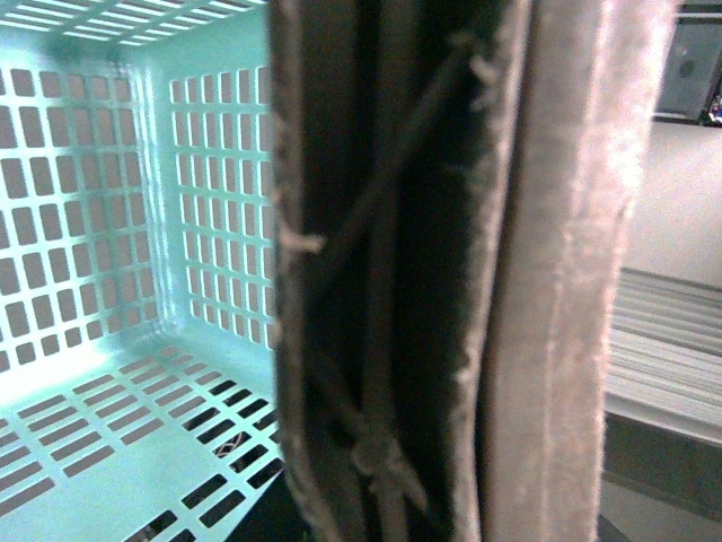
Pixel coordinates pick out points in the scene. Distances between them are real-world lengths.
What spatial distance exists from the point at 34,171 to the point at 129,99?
71 mm

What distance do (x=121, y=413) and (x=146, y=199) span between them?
0.465 feet

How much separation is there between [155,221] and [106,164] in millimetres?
49

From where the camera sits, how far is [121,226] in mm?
302

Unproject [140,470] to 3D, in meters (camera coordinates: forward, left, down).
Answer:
(0.237, 0.117, 0.102)

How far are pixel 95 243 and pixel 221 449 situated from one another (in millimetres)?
157

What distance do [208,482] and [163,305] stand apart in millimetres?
155

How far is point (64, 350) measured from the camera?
0.294 metres

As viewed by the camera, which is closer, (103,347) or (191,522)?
(191,522)

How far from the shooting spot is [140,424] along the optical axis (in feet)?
0.866

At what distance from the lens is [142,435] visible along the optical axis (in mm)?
257

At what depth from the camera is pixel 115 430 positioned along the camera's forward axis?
10.22 inches

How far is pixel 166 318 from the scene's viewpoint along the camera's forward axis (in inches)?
13.50

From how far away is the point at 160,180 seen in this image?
1.006ft

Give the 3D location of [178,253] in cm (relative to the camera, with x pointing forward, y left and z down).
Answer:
(32.5, 13.1, -1.7)

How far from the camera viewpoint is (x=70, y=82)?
0.257 metres

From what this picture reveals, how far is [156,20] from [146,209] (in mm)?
123

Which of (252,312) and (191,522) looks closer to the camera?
(191,522)

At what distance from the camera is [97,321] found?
1.007ft

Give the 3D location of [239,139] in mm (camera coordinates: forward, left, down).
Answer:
(265, 71, -81)
